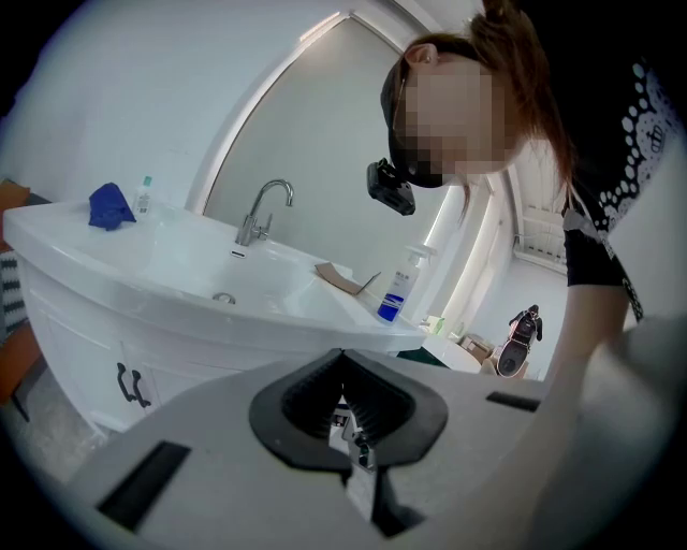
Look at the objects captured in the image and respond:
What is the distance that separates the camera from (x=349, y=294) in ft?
1.927

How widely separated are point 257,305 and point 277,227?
1.471 feet

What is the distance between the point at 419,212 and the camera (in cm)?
117.9

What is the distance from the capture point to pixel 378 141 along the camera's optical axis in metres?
0.819

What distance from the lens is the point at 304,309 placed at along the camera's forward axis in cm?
53.2

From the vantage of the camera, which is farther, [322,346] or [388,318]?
[388,318]

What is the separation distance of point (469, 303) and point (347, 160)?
304.1cm

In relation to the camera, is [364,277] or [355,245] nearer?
[355,245]

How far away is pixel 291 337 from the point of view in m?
0.222

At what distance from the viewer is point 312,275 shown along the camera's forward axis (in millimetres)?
607

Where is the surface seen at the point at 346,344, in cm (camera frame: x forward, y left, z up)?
(27.4, -0.8, -12.4)

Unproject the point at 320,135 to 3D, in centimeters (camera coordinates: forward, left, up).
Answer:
(68.3, 10.9, 71.1)

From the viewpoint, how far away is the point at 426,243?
1.355m

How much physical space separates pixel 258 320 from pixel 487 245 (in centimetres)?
264.9

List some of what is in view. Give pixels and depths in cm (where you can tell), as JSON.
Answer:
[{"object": "blue cloth", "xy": [110, 203]}, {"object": "faucet", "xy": [247, 230], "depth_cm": 50.9}, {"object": "blue-labelled bottle", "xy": [396, 293], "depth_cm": 42.6}]

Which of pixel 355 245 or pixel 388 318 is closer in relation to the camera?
pixel 388 318

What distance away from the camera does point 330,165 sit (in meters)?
0.768

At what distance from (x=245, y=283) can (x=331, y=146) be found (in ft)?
2.580
